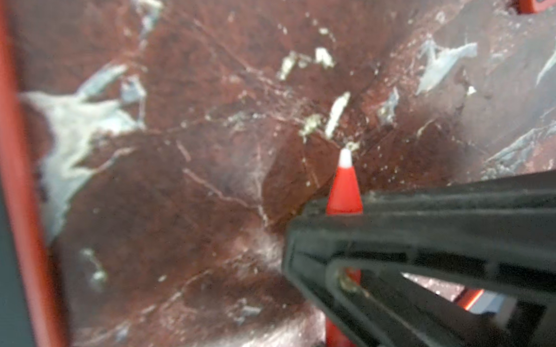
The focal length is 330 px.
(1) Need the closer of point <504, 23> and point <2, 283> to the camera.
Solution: point <2, 283>
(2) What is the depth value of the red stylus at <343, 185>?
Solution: 0.079 meters
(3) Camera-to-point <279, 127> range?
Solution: 0.084 meters
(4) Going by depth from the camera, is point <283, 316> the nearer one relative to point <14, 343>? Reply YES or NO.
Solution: NO
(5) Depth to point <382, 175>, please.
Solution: 0.099 meters
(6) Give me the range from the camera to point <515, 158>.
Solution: 0.117 meters
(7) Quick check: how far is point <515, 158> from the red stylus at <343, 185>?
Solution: 0.089 meters
